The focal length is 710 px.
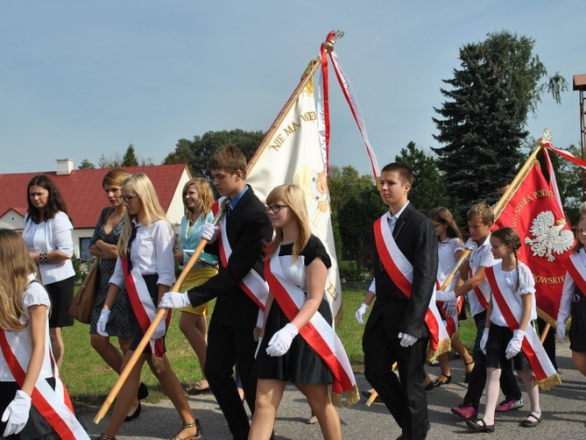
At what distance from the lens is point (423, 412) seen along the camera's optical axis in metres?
4.88

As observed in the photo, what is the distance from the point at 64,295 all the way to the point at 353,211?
25.6 meters

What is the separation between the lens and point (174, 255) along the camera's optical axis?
19.9 ft

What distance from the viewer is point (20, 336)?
3.84 metres

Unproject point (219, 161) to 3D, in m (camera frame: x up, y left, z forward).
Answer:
(0.40, 0.51, 4.91)

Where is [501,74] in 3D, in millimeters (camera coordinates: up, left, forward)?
(7787, -11198, 38153)

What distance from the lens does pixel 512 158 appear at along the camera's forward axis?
3011 centimetres

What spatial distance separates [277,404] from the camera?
170 inches

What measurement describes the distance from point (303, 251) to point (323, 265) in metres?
0.15

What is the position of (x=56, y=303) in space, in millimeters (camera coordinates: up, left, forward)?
(-752, 2127, 6401)

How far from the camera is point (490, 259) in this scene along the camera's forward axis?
21.2 feet

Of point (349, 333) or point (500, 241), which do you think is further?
point (349, 333)

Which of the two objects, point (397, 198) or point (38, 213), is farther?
point (38, 213)

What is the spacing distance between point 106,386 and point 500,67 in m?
35.0

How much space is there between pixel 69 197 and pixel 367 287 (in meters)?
28.4

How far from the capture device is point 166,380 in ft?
17.5

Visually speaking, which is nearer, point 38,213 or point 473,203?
point 38,213

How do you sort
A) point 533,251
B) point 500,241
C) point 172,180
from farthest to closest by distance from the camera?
point 172,180 > point 533,251 > point 500,241

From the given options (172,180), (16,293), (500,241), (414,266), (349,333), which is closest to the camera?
(16,293)

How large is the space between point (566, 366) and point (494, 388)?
3.24 m

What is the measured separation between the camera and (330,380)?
14.4 ft

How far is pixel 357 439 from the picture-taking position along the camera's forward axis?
551 cm

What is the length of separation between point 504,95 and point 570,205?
18.8ft
